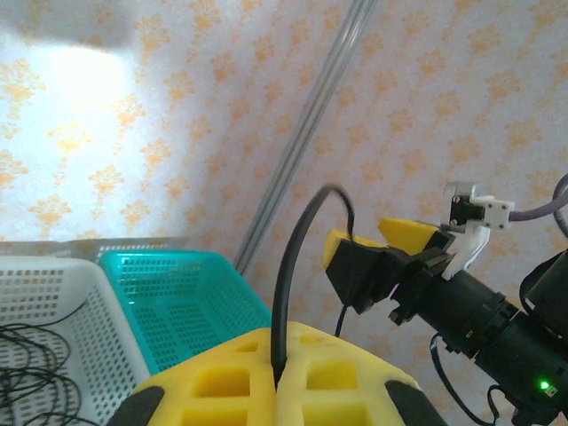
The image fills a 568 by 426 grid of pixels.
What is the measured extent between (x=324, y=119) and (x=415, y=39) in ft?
0.819

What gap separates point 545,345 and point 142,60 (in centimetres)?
58.4

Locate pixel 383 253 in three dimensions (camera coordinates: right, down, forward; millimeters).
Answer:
(82, 31, 273)

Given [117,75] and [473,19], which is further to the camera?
[473,19]

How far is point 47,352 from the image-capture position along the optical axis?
1.622 ft

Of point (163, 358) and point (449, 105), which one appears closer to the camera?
point (163, 358)

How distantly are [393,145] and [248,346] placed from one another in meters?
0.723

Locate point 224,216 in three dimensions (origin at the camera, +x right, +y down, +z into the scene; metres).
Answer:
(-0.134, 0.008, 0.845)

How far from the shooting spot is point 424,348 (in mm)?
687

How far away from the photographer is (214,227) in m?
0.842

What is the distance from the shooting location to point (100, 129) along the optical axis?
53.5cm

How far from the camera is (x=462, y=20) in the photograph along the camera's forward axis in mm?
653

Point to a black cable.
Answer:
(291, 266)

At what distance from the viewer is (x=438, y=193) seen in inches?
26.78

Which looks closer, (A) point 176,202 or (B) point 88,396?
(B) point 88,396

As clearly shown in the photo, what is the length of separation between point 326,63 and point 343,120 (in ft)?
0.446

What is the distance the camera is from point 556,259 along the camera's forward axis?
0.256 metres

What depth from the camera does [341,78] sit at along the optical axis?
0.808 m
